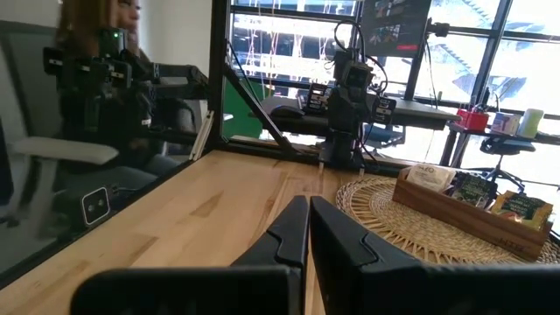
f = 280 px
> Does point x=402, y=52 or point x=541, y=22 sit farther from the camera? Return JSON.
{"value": "point x=541, y=22"}
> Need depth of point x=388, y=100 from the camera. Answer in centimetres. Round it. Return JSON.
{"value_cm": 59}
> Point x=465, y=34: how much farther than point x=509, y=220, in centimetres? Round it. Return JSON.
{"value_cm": 262}
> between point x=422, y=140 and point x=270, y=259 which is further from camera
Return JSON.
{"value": "point x=422, y=140"}
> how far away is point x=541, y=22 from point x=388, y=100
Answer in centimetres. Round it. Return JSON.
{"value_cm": 361}
